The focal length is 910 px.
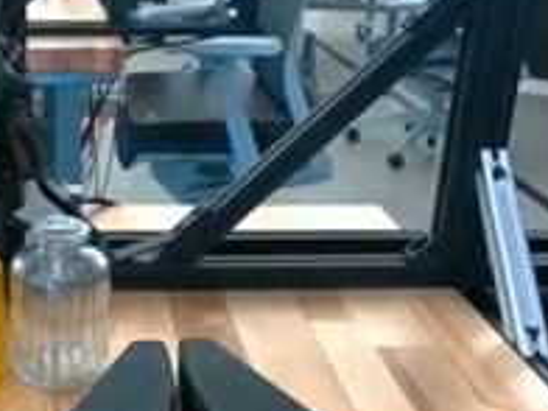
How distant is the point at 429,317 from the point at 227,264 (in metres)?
0.151

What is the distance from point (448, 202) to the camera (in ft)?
2.343

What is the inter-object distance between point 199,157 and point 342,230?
1.398 m

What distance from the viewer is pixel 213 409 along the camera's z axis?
84 mm

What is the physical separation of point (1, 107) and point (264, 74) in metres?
1.594

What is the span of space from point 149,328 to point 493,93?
0.975 ft

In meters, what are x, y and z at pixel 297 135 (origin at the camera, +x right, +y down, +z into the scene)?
(0.014, -0.051, 0.679)

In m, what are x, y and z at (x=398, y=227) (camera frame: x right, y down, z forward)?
(0.100, 0.019, 0.799)

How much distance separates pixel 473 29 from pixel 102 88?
125.7 cm

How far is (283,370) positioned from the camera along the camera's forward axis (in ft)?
1.944

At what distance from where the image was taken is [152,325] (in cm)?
63.3

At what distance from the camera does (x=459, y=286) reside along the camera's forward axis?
2.396 ft

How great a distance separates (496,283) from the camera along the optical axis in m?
0.681

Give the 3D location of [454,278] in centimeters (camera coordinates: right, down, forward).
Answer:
(13.3, 5.6, 73.0)

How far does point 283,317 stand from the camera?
0.661 metres

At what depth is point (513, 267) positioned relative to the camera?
0.668 meters

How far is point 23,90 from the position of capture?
62.0 centimetres

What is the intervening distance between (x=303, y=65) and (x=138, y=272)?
153.9cm
